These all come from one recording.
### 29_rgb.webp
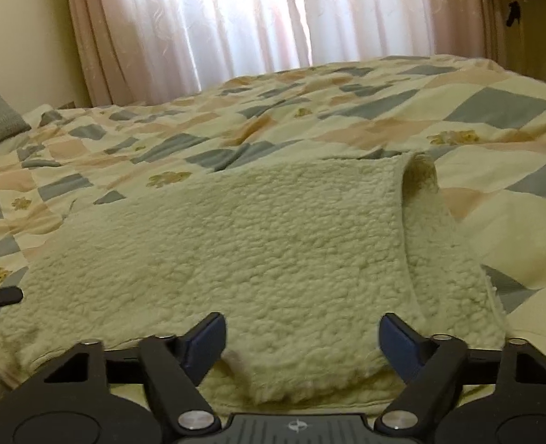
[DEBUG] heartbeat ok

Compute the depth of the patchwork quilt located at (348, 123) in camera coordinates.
0.612 m

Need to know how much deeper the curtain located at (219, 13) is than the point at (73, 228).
1.355 m

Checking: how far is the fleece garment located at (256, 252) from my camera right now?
0.251 m

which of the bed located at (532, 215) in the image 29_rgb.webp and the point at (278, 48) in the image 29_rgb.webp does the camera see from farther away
The point at (278, 48) in the image 29_rgb.webp

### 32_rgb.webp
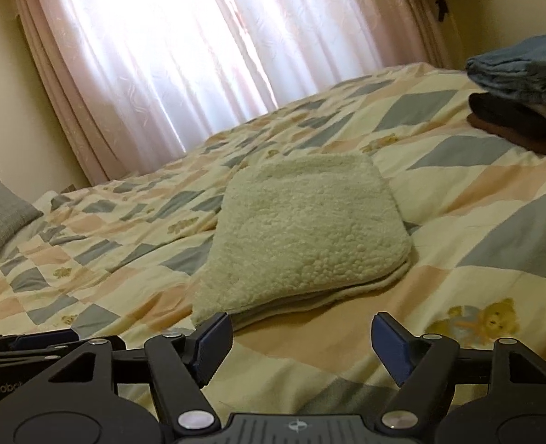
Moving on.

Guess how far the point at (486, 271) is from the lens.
0.255 m

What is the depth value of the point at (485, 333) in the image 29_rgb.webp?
0.169 m

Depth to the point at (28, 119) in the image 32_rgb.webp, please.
1.894 m

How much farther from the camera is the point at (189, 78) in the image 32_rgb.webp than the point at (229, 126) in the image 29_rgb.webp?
1.285 m

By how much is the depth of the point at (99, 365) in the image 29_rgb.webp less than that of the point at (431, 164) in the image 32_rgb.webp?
0.419 m

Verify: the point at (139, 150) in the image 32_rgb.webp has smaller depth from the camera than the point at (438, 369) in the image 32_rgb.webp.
No

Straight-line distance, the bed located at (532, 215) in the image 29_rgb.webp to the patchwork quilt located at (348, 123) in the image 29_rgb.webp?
0.403 m

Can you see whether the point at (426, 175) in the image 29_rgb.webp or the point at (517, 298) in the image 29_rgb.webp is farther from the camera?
The point at (426, 175) in the image 29_rgb.webp

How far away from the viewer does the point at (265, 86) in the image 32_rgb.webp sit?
2.047 m

